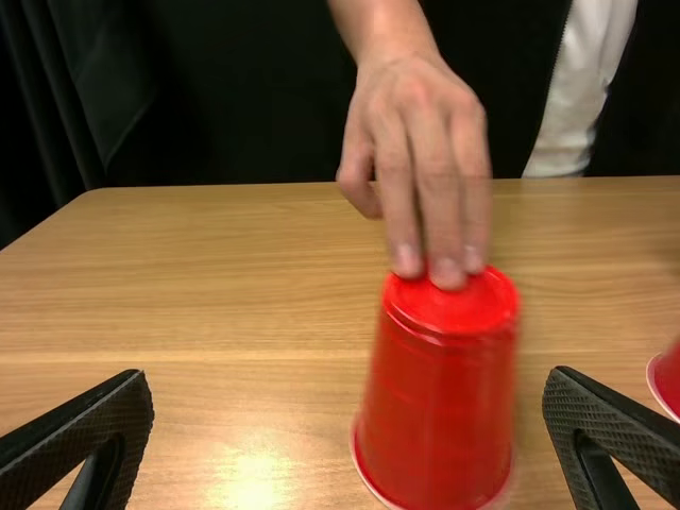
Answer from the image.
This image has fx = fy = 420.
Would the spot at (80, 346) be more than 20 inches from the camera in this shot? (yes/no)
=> No.
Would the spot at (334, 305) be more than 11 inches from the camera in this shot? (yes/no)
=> Yes.
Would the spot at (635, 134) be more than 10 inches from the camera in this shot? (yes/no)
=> Yes.
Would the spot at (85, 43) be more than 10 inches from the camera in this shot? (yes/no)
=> Yes.
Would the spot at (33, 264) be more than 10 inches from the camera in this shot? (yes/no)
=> Yes.
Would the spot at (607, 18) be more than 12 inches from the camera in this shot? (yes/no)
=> Yes.
